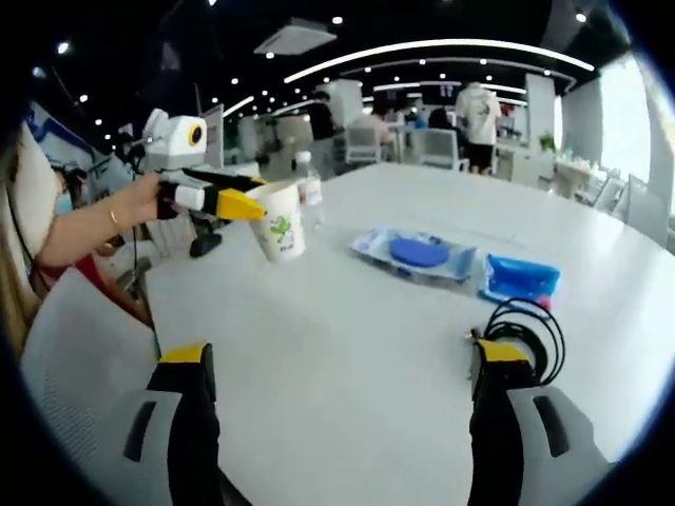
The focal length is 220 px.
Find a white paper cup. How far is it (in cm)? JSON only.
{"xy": [280, 234], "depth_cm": 22.8}
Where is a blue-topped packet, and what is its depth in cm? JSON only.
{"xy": [373, 242], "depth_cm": 41.0}
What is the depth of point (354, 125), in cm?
285.9
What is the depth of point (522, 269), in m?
0.247
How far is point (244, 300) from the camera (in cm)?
32.1
